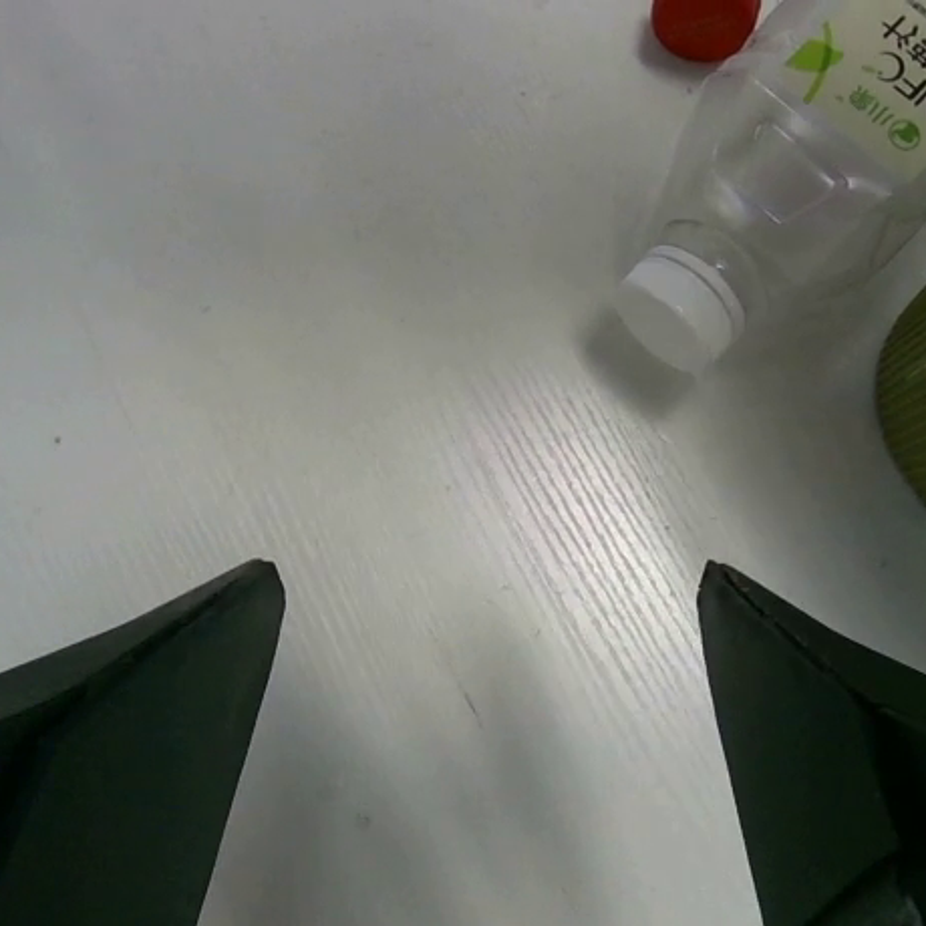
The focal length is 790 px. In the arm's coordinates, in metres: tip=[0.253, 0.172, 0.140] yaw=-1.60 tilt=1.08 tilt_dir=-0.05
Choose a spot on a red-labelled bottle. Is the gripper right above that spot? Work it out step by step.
Red-labelled bottle: at (707, 31)
Spot straight below the gripper: (483, 612)
Error right in the image ≈ 0.080 m
Error up in the image ≈ 0.217 m
Image right, in the arm's axes = (cos(yaw), sin(yaw)) = (cos(-1.60), sin(-1.60)) = (-0.029, -1.000)
Image up, in the arm's axes = (-sin(yaw), cos(yaw)) = (1.000, -0.029)
Move = error right × image right + error up × image up = 0.080 × (-0.029, -1.000) + 0.217 × (1.000, -0.029) = (0.215, -0.086) m
Goal = tip + move = (0.253, 0.172) + (0.215, -0.086) = (0.468, 0.086) m
Length of the move = √(0.215² + (-0.086)²) = 0.232 m
Lined up (within 0.02 m)? 0.232 ≥ 0.02, so no
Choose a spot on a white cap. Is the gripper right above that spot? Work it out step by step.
White cap: at (675, 302)
Spot straight below the gripper: (483, 612)
Error right in the image ≈ 0.055 m
Error up in the image ≈ 0.090 m
Image right, in the arm's axes = (cos(yaw), sin(yaw)) = (cos(-1.60), sin(-1.60)) = (-0.029, -1.000)
Image up, in the arm's axes = (-sin(yaw), cos(yaw)) = (1.000, -0.029)
Move = error right × image right + error up × image up = 0.055 × (-0.029, -1.000) + 0.090 × (1.000, -0.029) = (0.088, -0.058) m
Goal = tip + move = (0.253, 0.172) + (0.088, -0.058) = (0.341, 0.114) m
Length of the move = √(0.088² + (-0.058)²) = 0.105 m
Lined up (within 0.02 m)? 0.105 ≥ 0.02, so no
